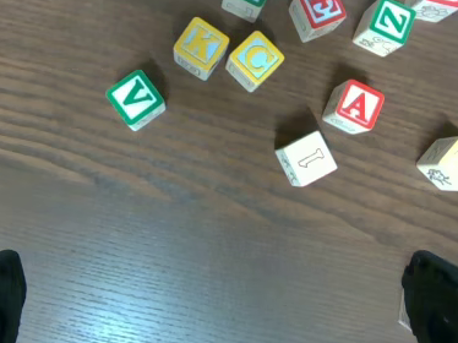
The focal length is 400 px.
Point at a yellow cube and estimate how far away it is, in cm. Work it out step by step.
Position in the image: (255, 59)
Edges: (236, 79), (272, 42)
Span in the image = √((272 - 236)² + (79 - 42)²) = 52 px
Actual span ≈ 3.7 cm
Depth = focal length · actual span / span in the image = 400 · 3.7 / 52 = 28.5 cm
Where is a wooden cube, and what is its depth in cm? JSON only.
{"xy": [454, 164], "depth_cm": 28.5}
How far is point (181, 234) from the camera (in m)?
0.296
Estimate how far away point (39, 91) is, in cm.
30.1
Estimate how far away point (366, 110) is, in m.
0.285
